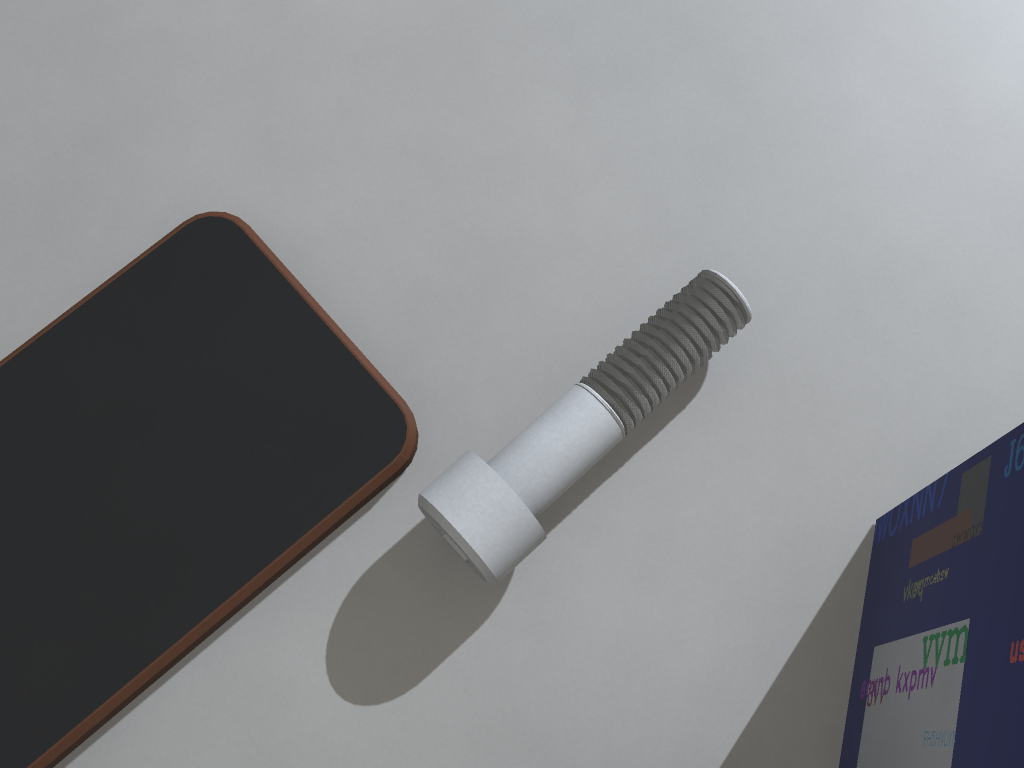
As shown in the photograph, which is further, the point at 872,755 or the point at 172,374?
the point at 172,374

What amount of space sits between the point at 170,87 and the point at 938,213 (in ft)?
0.614

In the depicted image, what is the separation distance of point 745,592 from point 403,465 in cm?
7.9

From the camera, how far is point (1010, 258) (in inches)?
11.25

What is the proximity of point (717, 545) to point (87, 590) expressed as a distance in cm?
13.4

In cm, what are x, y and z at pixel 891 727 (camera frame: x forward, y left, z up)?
(22.2, -6.9, -6.2)

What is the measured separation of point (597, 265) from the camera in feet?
0.939

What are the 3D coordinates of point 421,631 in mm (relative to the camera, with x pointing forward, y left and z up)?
(262, 19, -53)

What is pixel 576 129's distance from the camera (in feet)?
0.972

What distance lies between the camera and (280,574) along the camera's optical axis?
0.263 m

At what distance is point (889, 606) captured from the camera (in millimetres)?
241

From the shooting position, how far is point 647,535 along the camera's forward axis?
26.8 cm

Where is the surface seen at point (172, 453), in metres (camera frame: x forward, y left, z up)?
(0.265, 0.073, -0.015)

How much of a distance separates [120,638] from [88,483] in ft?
0.112

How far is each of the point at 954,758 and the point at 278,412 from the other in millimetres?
152

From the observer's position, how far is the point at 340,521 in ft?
0.868

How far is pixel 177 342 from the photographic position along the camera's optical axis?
273 millimetres

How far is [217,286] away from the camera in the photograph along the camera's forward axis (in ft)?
0.907

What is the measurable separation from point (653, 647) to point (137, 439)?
0.120m

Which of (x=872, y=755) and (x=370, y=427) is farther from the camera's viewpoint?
(x=370, y=427)
